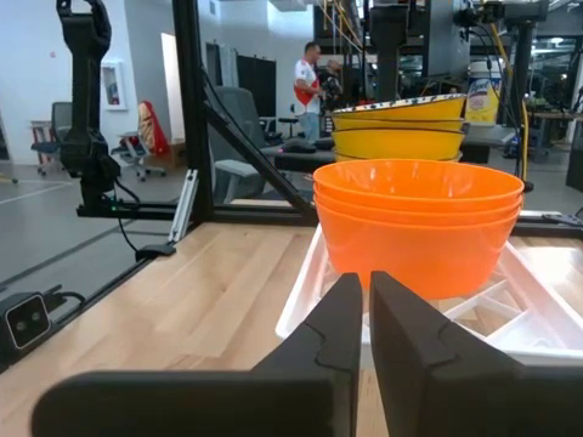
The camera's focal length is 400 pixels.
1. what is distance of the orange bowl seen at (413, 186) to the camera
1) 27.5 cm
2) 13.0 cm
1) 27.5 cm
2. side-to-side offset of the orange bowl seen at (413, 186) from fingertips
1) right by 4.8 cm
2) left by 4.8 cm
1) right by 4.8 cm
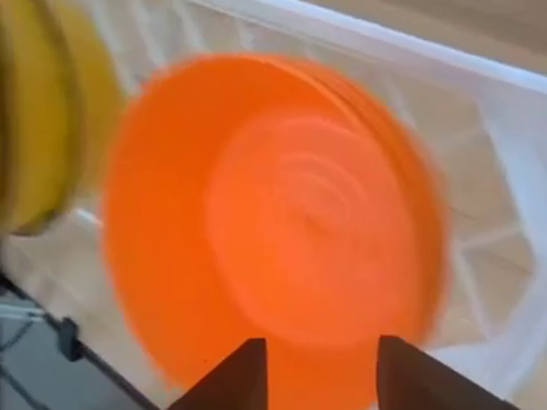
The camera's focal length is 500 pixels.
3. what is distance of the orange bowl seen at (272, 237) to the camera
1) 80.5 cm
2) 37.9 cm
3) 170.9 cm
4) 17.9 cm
4) 17.9 cm
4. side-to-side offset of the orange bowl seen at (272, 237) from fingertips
Left by 1.2 cm.
